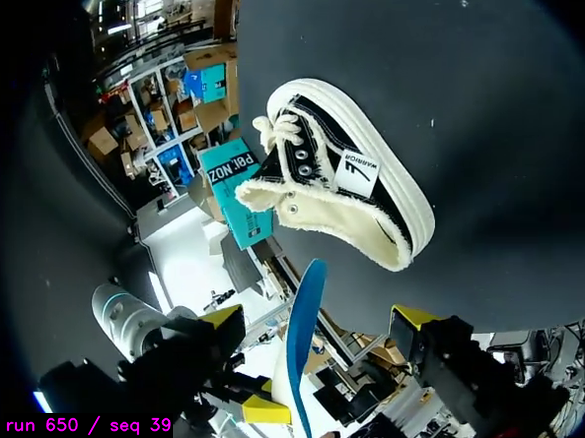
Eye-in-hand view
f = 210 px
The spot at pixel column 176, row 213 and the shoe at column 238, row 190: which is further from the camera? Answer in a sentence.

Of the spot at pixel column 176, row 213 and the shoe at column 238, row 190, the one with the larger depth is the spot at pixel column 176, row 213.

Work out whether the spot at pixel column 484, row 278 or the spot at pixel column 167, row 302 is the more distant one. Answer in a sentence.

Ranking the spot at pixel column 484, row 278 and the spot at pixel column 167, row 302 by depth, the farther comes out as the spot at pixel column 167, row 302.

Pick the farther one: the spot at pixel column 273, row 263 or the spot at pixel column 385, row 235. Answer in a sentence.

Between the spot at pixel column 385, row 235 and the spot at pixel column 273, row 263, the one that lies farther from the camera is the spot at pixel column 273, row 263.

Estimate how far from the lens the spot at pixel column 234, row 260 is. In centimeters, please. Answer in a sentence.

The range from the camera to the spot at pixel column 234, row 260 is 328 centimeters.

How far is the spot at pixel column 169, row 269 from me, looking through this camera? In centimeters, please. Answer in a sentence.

Relative to the camera, the spot at pixel column 169, row 269 sits at a depth of 341 centimeters.

